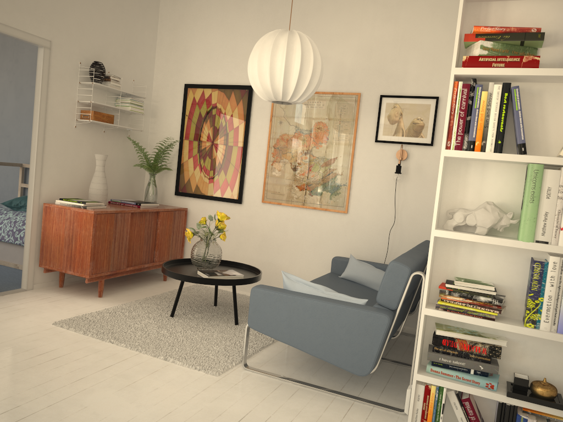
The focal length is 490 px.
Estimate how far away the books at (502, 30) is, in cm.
215.7
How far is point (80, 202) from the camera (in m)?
4.02
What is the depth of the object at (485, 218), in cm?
216.3
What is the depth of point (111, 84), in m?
4.40
